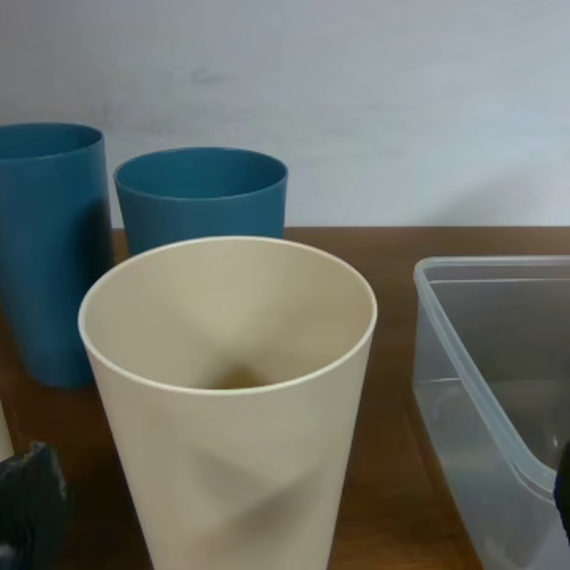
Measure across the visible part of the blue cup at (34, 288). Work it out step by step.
Real size ≈ 18.0 cm
Edges: (20, 124), (42, 382)
Apparent size = √((42 - 20)² + (382 - 124)²) = 259 px
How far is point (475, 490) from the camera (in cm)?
26.6
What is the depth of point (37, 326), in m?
0.34
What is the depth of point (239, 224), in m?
0.25
